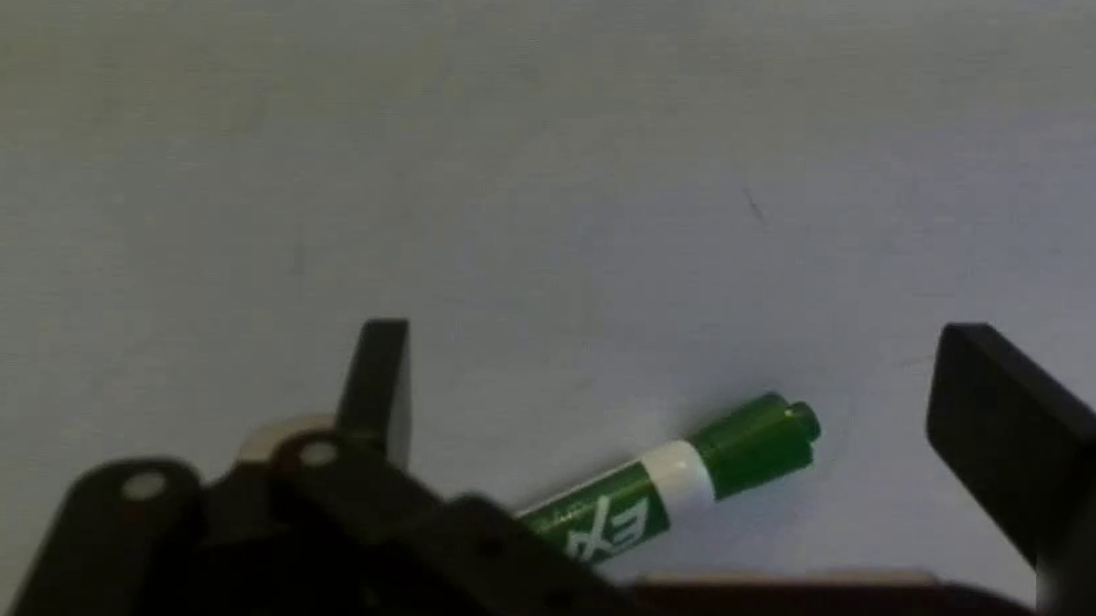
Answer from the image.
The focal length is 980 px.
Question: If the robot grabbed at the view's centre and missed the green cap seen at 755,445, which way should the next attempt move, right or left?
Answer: right

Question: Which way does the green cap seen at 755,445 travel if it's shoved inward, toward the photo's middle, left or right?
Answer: left

